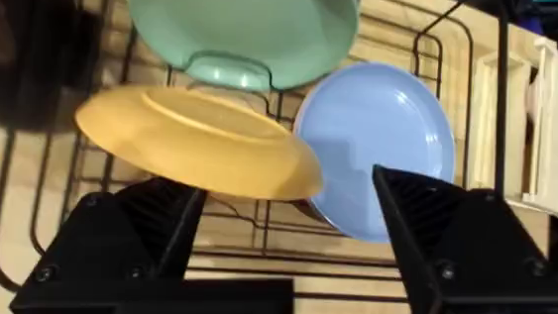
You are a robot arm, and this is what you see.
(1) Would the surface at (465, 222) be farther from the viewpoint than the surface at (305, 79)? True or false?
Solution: false
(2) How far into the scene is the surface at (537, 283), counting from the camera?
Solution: 121mm
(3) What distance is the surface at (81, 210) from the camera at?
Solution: 158mm
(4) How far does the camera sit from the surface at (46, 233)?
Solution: 317mm
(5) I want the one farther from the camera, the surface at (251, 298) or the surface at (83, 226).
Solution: the surface at (83, 226)
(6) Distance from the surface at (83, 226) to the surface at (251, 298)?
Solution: 83mm
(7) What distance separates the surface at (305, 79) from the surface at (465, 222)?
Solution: 230mm
